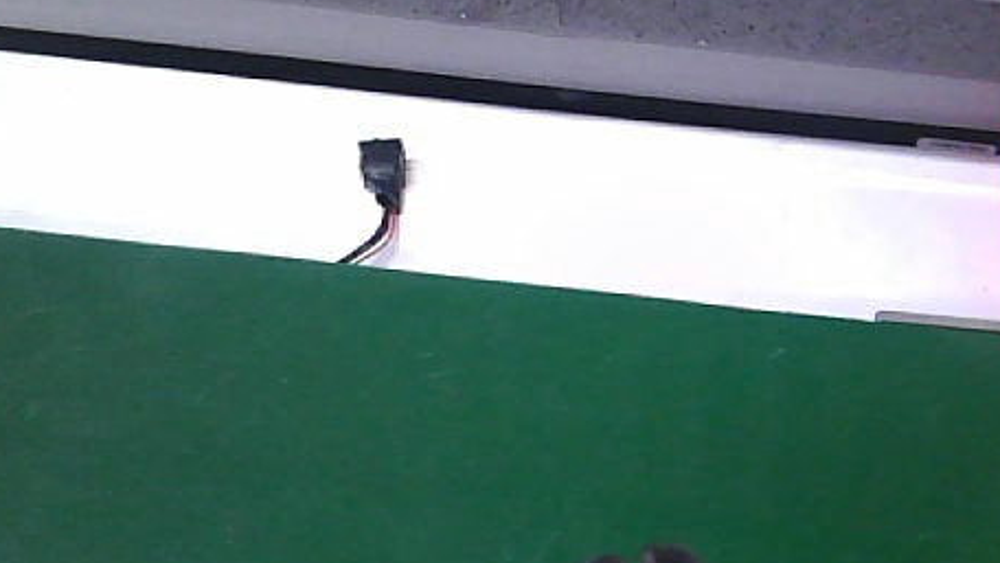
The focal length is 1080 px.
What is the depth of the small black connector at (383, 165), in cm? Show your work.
Real span ≈ 3.4 cm
Edges: (383, 141), (383, 209)
Span in pixels = 209 − 141 = 68 px
Depth = focal length × real span / span in pixels = 1080 × 3.4 / 68 = 54.0 cm
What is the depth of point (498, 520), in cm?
33.5
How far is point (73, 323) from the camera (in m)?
0.383
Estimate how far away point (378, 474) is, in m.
0.345
